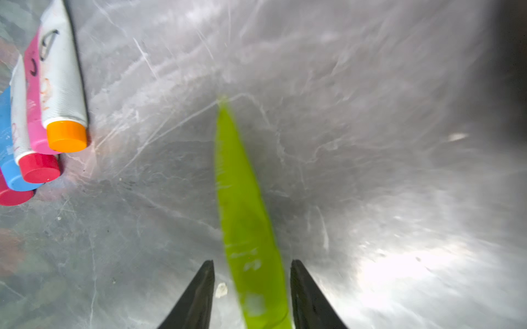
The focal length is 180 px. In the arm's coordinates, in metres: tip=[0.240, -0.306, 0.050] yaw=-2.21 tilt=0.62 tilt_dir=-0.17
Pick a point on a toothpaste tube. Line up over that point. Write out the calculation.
Toothpaste tube: pixel (64, 117)
Where the gripper would land: (272, 244)
Gap right in the picture: about -0.196 m
Gap up in the picture: about 0.100 m
Picture right, in the arm's axes = (cos(yaw), sin(yaw)) = (cos(-2.21), sin(-2.21)) = (-0.597, -0.803)
Picture up, in the arm's axes = (-sin(yaw), cos(yaw)) = (0.803, -0.597)
Move = gap right * picture right + gap up * picture up = -0.196 * (-0.597, -0.803) + 0.100 * (0.803, -0.597) = (0.197, 0.098) m
New position = tip + move = (0.240, -0.306) + (0.197, 0.098) = (0.437, -0.208) m
Length of the move = sqrt(0.197^2 + 0.098^2) = 0.220 m
Lined up to begin with (within 0.02 m)? 0.220 >= 0.02, so no
